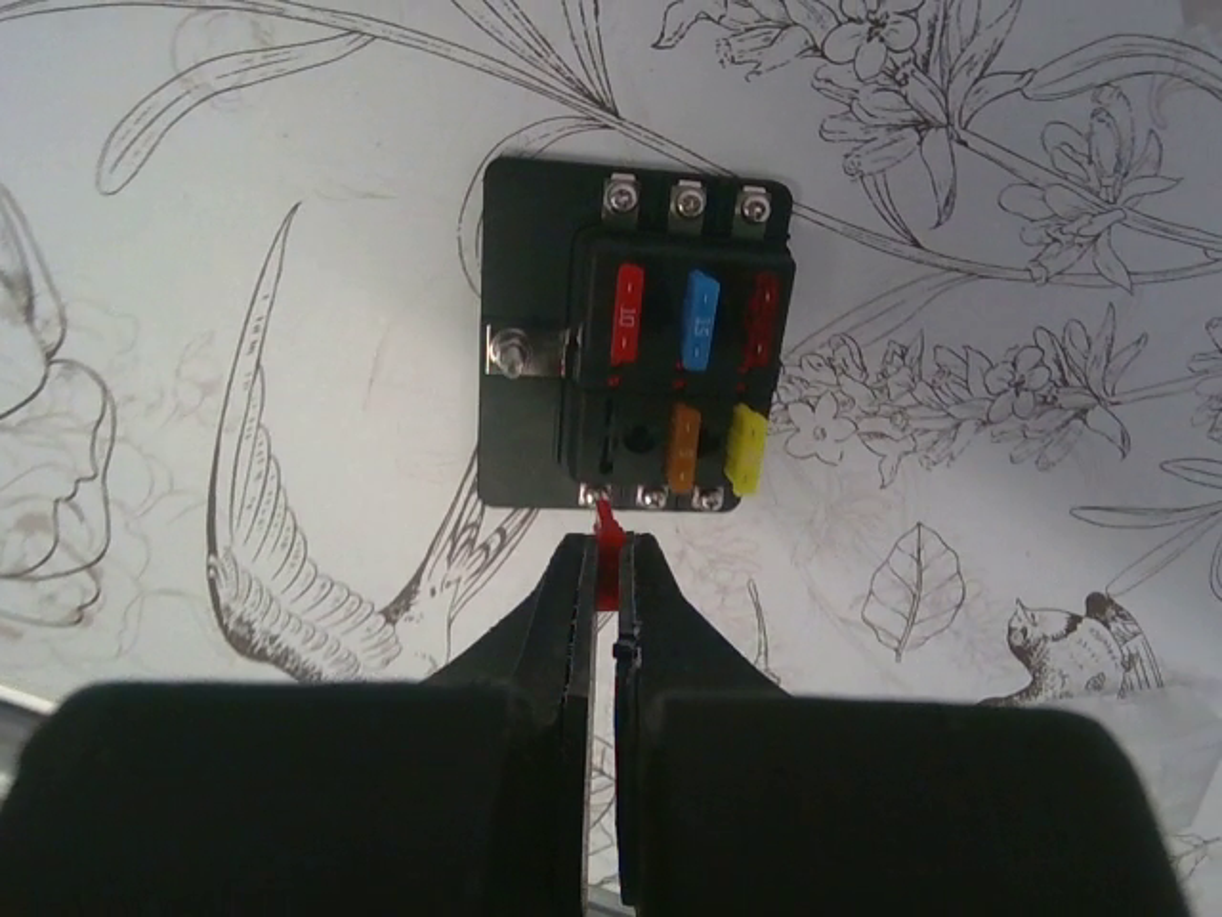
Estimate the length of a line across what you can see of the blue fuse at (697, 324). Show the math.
Actual span ≈ 2.0 cm
Edge pixels: (690, 370), (705, 274)
Span in the image = sqrt((705 - 690)^2 + (370 - 274)^2) = 97 px
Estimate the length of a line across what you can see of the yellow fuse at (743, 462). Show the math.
Actual span ≈ 2.0 cm
Edge pixels: (739, 495), (751, 410)
Span in the image = sqrt((751 - 739)^2 + (495 - 410)^2) = 86 px
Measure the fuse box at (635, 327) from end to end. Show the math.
Actual span ≈ 8.2 cm
Edge pixels: (630, 506), (640, 170)
Span in the image = sqrt((640 - 630)^2 + (506 - 170)^2) = 336 px
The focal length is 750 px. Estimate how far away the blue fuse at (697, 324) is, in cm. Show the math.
Depth = focal length * actual span / span in the image = 750 * 2.0 / 97 = 15.5 cm
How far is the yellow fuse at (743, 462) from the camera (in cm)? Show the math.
Depth = focal length * actual span / span in the image = 750 * 2.0 / 86 = 17.4 cm
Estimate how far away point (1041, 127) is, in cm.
17.8
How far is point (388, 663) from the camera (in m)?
0.217
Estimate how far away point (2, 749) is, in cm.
21.5
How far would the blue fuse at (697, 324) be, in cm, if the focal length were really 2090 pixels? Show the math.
Depth = focal length * actual span / span in the image = 2090 * 2.0 / 97 = 43.1 cm
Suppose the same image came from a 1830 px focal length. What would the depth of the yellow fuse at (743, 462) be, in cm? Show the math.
Depth = focal length * actual span / span in the image = 1830 * 2.0 / 86 = 42.6 cm
